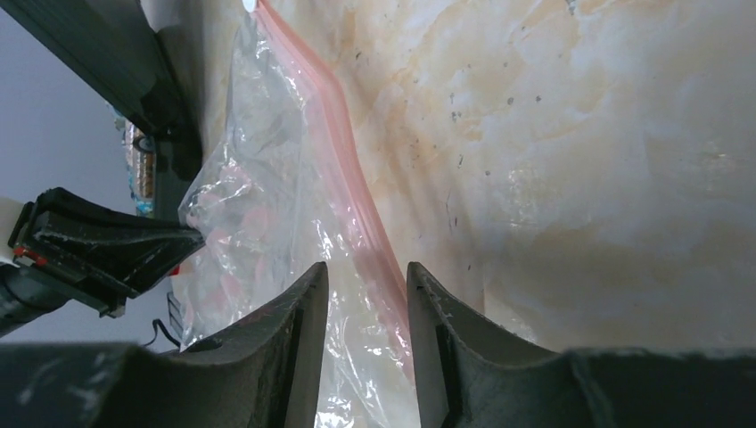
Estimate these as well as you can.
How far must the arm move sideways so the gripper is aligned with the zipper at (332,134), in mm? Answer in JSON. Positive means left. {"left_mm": 20}
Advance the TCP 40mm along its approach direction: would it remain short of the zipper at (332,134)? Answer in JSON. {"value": true}
